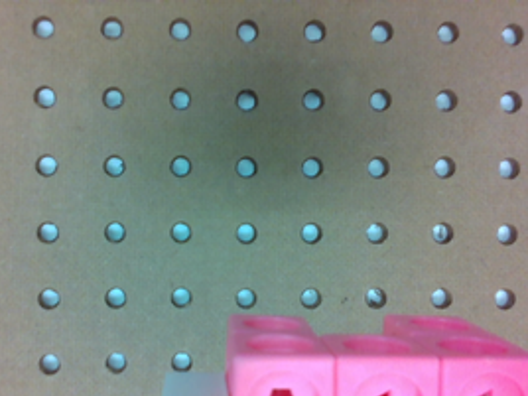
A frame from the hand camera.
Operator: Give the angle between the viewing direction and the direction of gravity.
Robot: About 7°.
